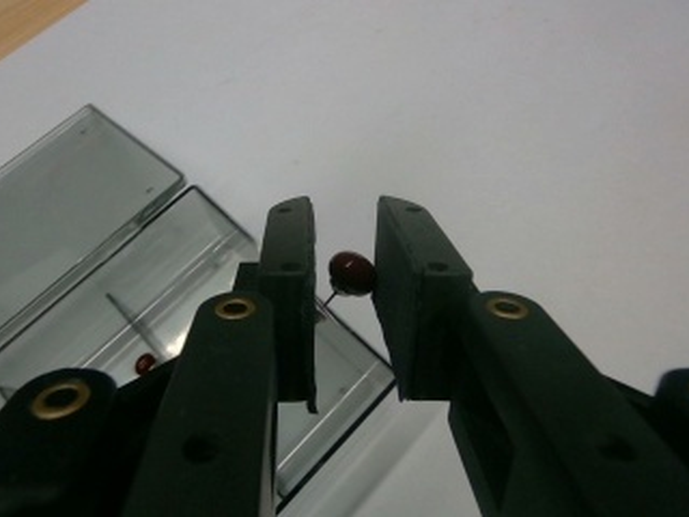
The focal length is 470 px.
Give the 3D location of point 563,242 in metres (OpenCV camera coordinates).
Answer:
(0.111, -0.008, 0.246)

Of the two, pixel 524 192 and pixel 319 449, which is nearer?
pixel 319 449

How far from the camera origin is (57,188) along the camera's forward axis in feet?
0.859

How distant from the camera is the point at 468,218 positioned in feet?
0.827

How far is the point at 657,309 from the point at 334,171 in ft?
0.570

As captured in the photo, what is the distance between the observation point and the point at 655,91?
0.934 ft

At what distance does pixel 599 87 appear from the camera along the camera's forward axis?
0.287 metres

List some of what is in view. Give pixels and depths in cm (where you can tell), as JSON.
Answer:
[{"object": "clear plastic case", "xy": [48, 253]}, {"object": "red-headed pin", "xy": [349, 272], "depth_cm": 10.1}]

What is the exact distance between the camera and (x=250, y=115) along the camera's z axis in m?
0.282

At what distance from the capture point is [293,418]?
0.681 ft

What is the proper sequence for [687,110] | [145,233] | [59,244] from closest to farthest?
[145,233] < [59,244] < [687,110]

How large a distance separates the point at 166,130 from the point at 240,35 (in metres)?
0.087

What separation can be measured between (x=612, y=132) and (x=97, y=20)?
1.125ft

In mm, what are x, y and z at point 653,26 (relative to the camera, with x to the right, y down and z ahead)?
(192, -145, 305)

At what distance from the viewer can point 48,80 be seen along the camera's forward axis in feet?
0.972

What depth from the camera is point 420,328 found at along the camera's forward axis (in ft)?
0.265

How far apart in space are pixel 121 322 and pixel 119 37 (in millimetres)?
208
